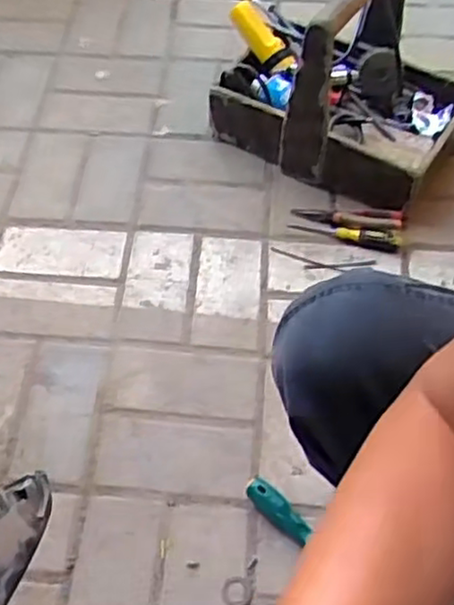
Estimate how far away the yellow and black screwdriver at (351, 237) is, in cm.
105.0
